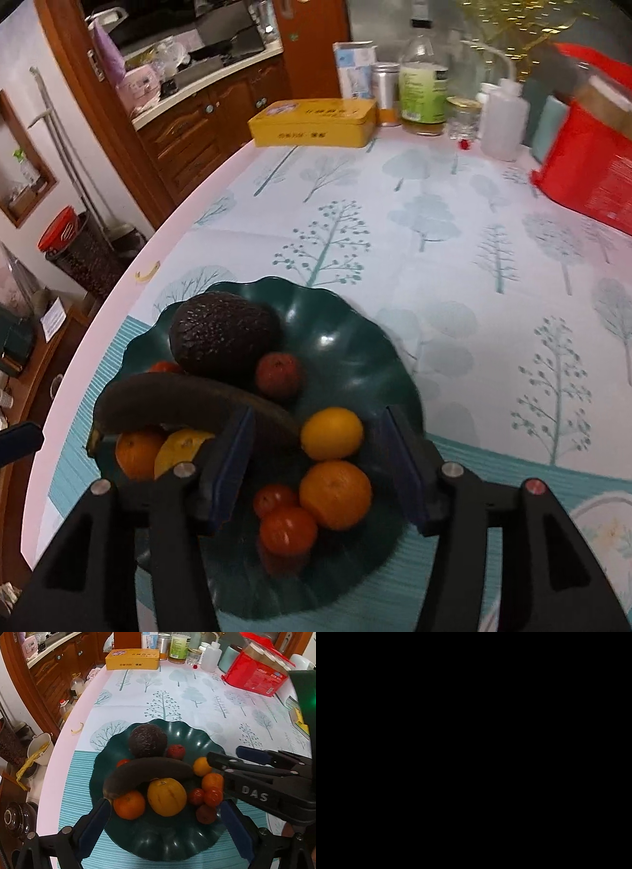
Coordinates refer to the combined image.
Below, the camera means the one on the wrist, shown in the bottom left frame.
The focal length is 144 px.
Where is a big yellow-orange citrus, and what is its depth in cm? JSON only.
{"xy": [166, 797], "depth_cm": 16.8}
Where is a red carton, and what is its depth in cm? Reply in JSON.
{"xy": [256, 673], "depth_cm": 34.7}
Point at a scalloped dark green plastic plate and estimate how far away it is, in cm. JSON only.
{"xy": [188, 846], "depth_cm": 17.4}
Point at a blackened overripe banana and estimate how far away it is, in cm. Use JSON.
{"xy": [146, 773], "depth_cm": 18.5}
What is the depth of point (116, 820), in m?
0.181
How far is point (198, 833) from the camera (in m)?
0.190
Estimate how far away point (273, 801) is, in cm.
6.6
